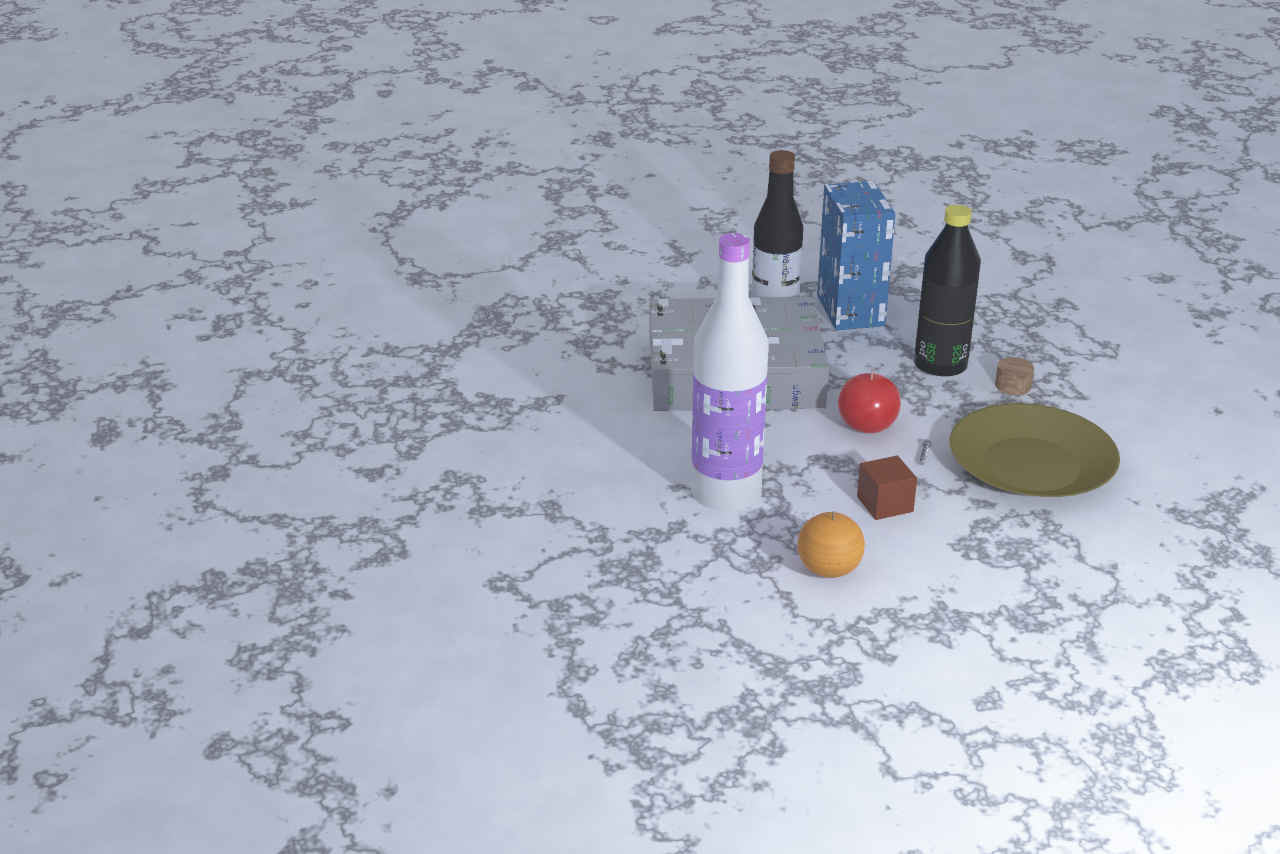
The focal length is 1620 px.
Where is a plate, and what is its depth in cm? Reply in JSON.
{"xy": [1034, 450], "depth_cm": 180.6}
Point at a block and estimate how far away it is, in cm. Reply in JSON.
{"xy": [886, 487], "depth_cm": 168.5}
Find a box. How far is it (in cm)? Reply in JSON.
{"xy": [855, 255], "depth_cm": 198.1}
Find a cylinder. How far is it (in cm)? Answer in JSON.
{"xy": [1014, 376], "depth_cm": 189.6}
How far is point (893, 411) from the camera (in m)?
1.812
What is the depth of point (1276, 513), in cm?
171.4
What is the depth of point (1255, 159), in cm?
246.6
